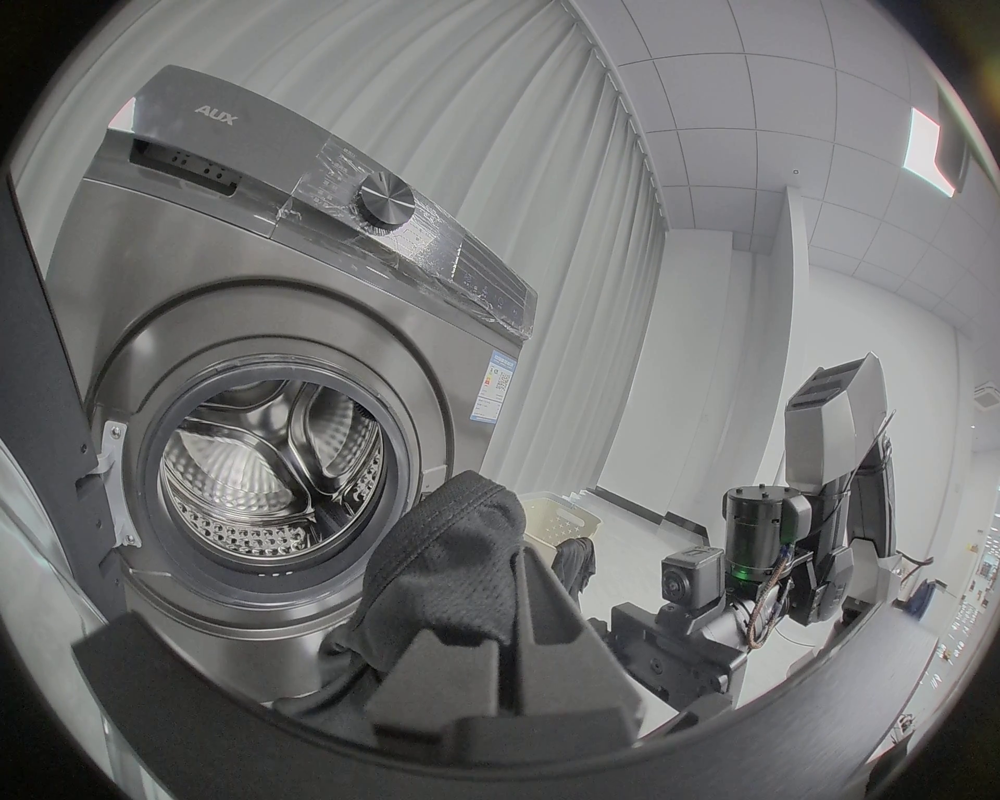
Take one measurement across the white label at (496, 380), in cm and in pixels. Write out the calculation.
True size ≈ 11.6 cm
Opposite edges: (482, 421), (505, 355)
Size in pixels = √((505 - 482)² + (421 - 355)²) = 70 px
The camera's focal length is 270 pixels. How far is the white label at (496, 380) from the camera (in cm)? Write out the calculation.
Distance = focal length × true size / size in pixels = 270 × 11.6 / 70 = 44.7 cm
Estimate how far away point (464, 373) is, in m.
0.39
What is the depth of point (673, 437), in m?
2.13
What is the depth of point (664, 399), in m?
2.21
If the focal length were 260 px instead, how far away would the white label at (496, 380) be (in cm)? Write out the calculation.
Distance = focal length × true size / size in pixels = 260 × 11.6 / 70 = 43.1 cm
